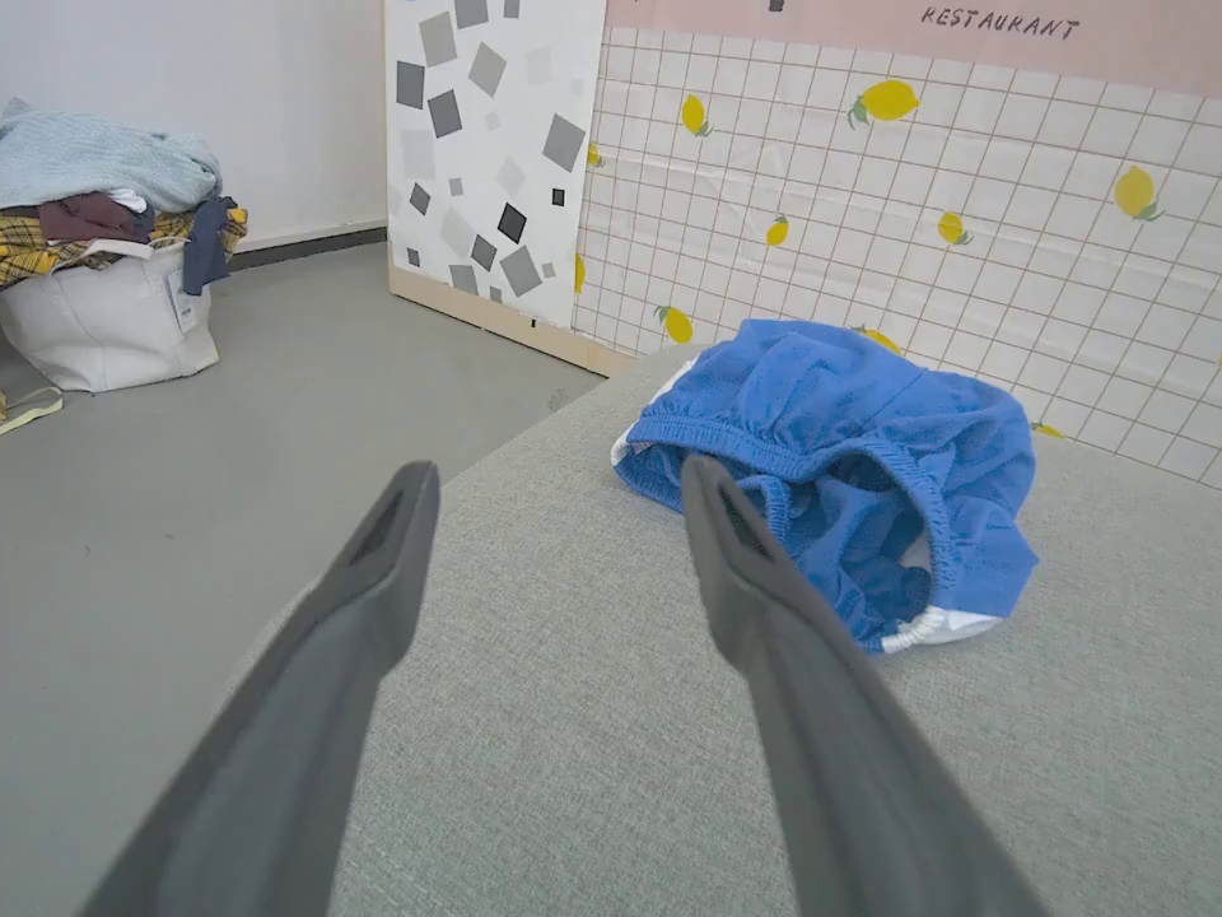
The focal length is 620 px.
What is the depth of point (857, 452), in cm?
26.8
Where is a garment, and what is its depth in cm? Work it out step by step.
Position in the image: (875, 454)
Edge pixels: (698, 356), (1025, 583)
Apparent size = sqrt((1025 - 698)**2 + (583 - 356)**2) = 398 px
Real size ~ 17.4 cm
Distance = focal length * real size / apparent size = 620 * 17.4 / 398 = 27.1 cm
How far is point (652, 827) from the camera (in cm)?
20.4
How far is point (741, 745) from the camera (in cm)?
22.7
